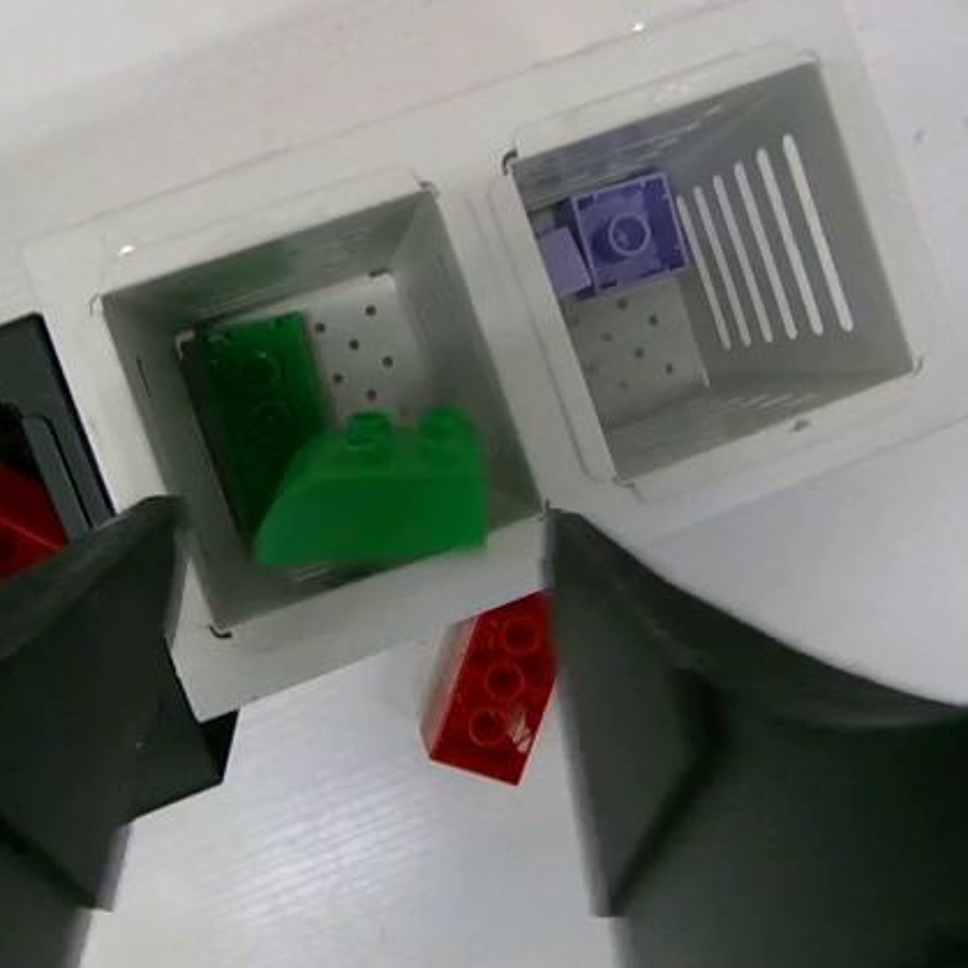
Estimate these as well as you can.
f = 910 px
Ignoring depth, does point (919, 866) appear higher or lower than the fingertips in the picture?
In the picture, point (919, 866) appears lower than the fingertips.
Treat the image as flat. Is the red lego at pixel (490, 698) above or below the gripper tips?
The red lego at pixel (490, 698) appears below the gripper tips in the image.
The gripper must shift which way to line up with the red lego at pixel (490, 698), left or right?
Relative to the gripper, the red lego at pixel (490, 698) is on the right.
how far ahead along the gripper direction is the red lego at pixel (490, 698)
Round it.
In the gripper's forward direction, the gap from the tips to the red lego at pixel (490, 698) measures 4 cm.
